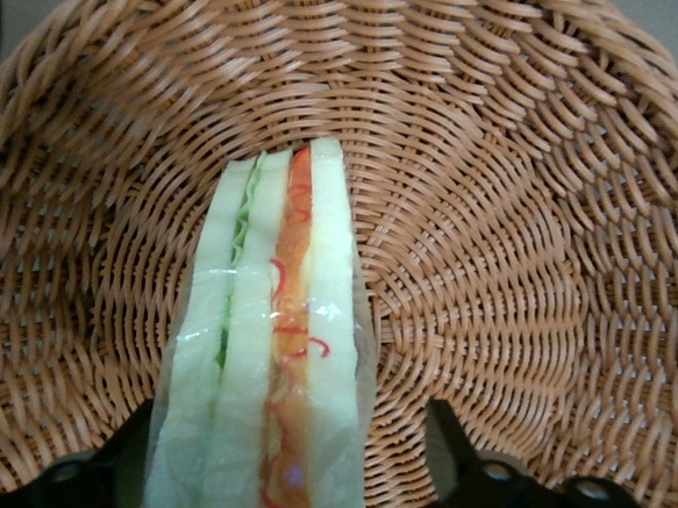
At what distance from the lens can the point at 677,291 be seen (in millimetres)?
168

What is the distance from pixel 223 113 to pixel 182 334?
0.336 ft

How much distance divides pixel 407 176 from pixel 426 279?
0.044 metres

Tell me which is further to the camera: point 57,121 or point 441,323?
point 441,323

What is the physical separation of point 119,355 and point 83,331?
0.058ft

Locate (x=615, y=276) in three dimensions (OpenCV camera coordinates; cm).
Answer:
(11.3, 0.9, 18.5)

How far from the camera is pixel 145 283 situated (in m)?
0.189

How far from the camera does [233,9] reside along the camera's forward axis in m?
0.158

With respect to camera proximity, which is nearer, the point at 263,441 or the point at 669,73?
the point at 263,441

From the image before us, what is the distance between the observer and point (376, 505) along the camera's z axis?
0.202 metres

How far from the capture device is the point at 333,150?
6.50 inches

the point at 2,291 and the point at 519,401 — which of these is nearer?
the point at 2,291

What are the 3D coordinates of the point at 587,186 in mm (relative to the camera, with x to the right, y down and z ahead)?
(100, -27, 181)

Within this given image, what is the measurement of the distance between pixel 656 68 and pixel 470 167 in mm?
68

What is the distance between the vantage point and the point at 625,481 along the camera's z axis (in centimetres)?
17.6

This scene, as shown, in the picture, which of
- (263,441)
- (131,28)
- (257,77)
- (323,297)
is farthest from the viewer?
(257,77)

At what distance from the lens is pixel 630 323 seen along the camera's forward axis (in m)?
0.184

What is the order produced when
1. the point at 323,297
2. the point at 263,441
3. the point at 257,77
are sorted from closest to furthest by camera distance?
the point at 263,441
the point at 323,297
the point at 257,77

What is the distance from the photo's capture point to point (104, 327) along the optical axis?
0.193 m

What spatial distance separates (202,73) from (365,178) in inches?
2.96

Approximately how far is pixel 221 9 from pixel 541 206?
146mm

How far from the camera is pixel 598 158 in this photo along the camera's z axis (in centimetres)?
17.4

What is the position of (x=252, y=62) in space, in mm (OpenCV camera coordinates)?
(-34, -75, 177)
